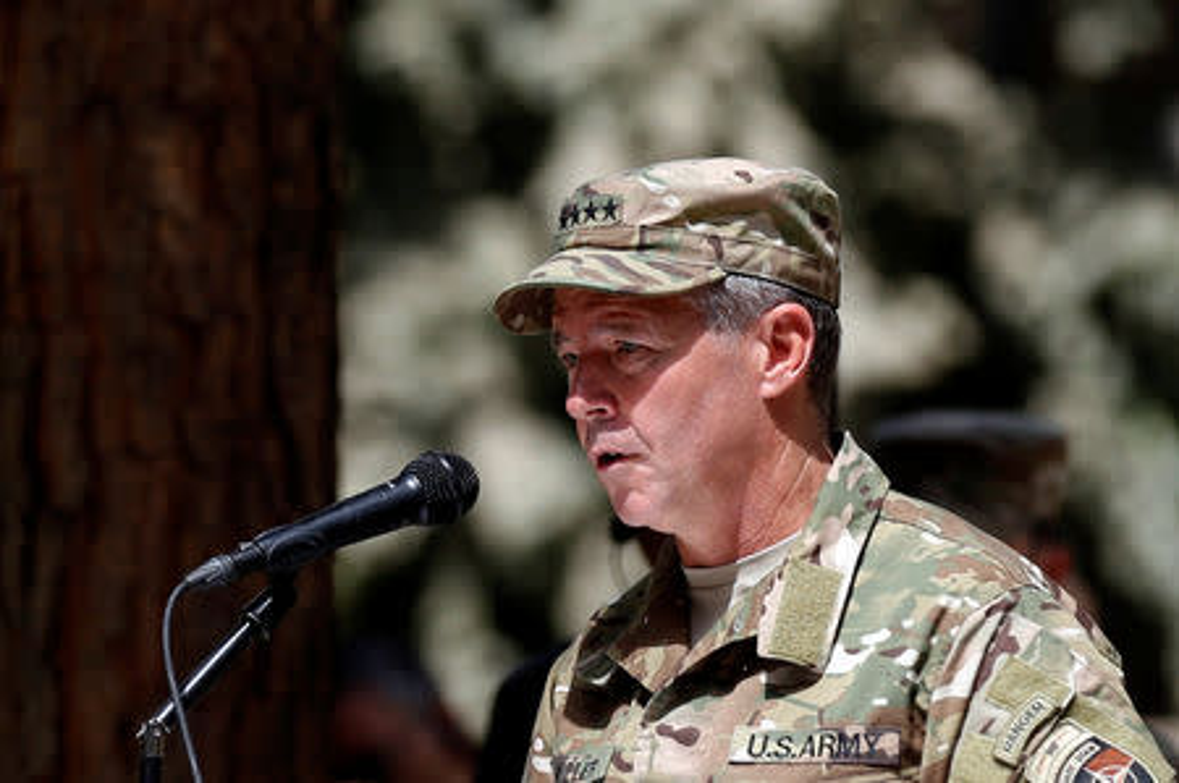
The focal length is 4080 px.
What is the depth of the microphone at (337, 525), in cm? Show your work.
Opposite edges: (190, 588), (462, 456)
True span across the line of sight ~ 36.4 cm
Span in the image = sqrt((462 - 190)**2 + (588 - 456)**2) = 302 px
Distance from the camera = focal length * true span / span in the image = 4080 * 36.4 / 302 = 491.8 cm
